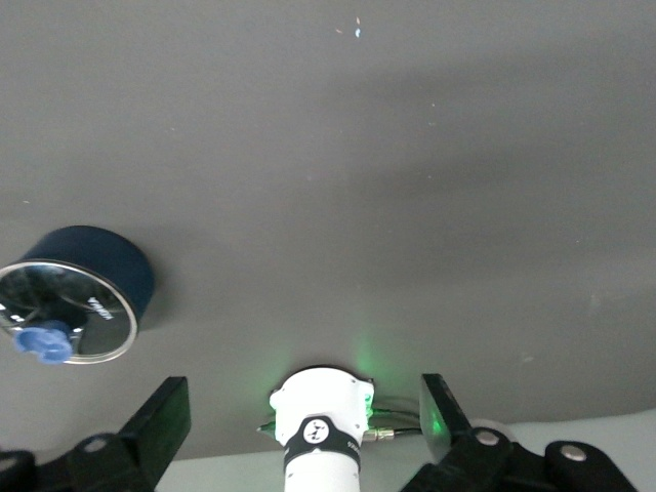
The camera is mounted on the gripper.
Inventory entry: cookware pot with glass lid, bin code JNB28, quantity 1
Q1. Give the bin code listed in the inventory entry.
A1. JNB28

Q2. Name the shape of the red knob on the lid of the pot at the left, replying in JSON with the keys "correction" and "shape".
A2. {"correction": "the knob is blue, not red", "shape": "round"}

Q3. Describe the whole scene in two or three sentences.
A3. A mostly bare grey surface fills the view, with a dark blue pot with a glass lid at the left. At the bottom, two black gripper fingers flank a white rounded device with a black band and cables, and a green glow falls on the surface nearby. A paler area is visible behind them along the bottom edge.

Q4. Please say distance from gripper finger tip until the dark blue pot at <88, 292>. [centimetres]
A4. 41.7 cm

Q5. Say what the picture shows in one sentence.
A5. The picture shows a grey surface with a dark blue, glass-lidded pot on the left and black gripper fingers around a white device at the bottom.

